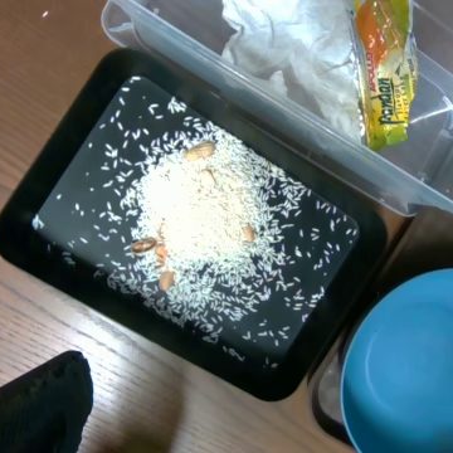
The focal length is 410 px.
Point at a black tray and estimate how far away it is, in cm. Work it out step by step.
Position in the image: (29, 251)
Endpoints: (51, 139), (348, 308)
Apparent size = √((348 − 51)² + (308 − 139)²) = 342 px
Physical size ≈ 29.6 cm
Distance from the camera = focal length × physical size / apparent size = 410 × 29.6 / 342 = 35.5 cm
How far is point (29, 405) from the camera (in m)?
0.072
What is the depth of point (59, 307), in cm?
34.6
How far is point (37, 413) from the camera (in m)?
0.074
